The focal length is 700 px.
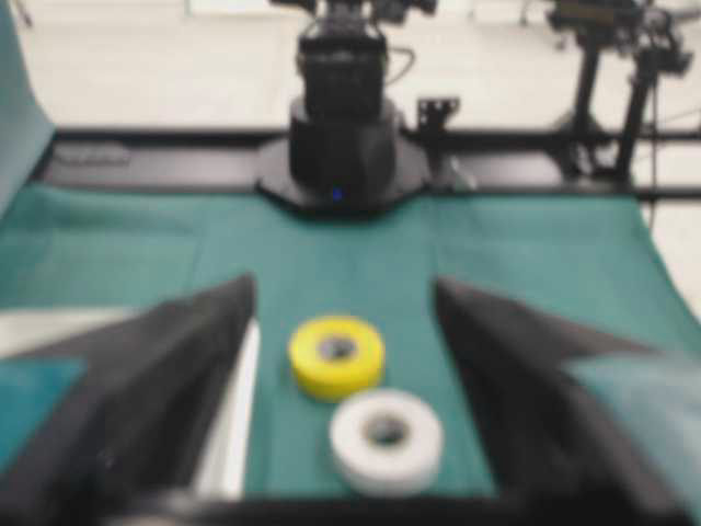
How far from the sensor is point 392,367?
0.572m

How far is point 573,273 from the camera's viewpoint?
69.1 centimetres

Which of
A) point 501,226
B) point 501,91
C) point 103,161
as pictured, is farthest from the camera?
point 501,91

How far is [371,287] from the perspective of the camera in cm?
66.7

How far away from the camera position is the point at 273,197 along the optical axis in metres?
0.801

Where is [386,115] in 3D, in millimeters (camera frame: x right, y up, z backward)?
(50, 157, -771)

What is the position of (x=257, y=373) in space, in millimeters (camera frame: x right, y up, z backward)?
(-68, -94, -567)

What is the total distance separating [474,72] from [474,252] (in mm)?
2619

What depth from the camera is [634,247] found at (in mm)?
731

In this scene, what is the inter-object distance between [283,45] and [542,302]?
3.133 m

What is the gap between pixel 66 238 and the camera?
741mm

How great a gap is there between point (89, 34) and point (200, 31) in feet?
1.926

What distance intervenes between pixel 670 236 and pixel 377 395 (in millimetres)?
1791

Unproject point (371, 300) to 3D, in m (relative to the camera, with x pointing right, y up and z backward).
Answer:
(0.029, -0.040, -0.650)

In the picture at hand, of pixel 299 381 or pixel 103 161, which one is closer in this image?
pixel 299 381

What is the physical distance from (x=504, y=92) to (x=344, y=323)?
2570 millimetres

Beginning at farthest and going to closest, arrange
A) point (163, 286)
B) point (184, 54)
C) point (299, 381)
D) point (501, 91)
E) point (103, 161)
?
point (184, 54) > point (501, 91) > point (103, 161) > point (163, 286) > point (299, 381)

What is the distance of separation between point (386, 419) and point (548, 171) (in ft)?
1.604

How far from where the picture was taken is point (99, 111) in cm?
277.7

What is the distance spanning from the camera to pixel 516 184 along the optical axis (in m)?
0.840

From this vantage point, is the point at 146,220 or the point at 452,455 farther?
the point at 146,220

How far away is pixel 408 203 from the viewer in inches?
31.69

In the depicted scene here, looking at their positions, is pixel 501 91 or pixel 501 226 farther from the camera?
pixel 501 91
